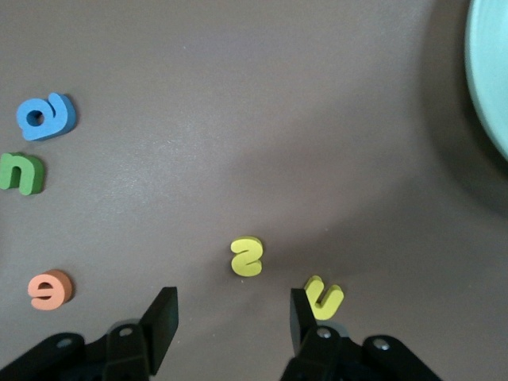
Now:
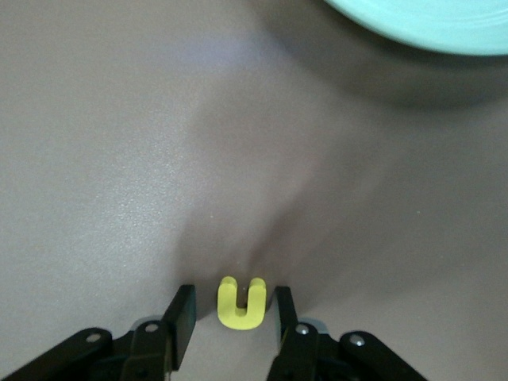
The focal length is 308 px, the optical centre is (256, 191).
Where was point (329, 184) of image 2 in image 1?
[418, 241]
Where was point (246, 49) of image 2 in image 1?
[404, 125]
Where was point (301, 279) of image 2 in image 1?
[367, 299]
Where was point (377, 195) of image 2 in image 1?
[447, 263]
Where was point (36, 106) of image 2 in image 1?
[237, 100]
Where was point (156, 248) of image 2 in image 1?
[275, 235]
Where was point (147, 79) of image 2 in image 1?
[326, 116]
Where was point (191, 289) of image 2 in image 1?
on the gripper
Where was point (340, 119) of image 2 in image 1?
[447, 200]
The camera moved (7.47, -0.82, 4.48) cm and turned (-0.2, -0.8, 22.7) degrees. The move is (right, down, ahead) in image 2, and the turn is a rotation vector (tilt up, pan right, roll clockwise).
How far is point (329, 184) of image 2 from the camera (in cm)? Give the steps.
Same point in image 1: (418, 241)
Lens distortion: small
Corrected for the turn = (418, 241) rotated by (0.2, 0.8, -22.7) degrees = (430, 173)
Shift in x = 430 - 329 = 101 px
Pixels from centre = 430 - 256 = 174 px
Depth = (focal length * move right - pixels from centre * move ahead) / shift = (308 * 7.47 - 174 * 4.48) / 101 = (2300.76 - 779.52) / 101 = 1521.24 / 101 = 15.1 cm
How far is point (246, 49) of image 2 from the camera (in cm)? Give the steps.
Same point in image 1: (404, 125)
Lens distortion: small
Corrected for the turn = (404, 125) rotated by (0.2, 0.8, -22.7) degrees = (372, 70)
Shift in x = 372 - 246 = 126 px
Pixels from centre = 372 - 256 = 116 px
Depth = (focal length * move right - pixels from centre * move ahead) / shift = (308 * 7.47 - 116 * 4.48) / 126 = (2300.76 - 519.68) / 126 = 1781.08 / 126 = 14.1 cm
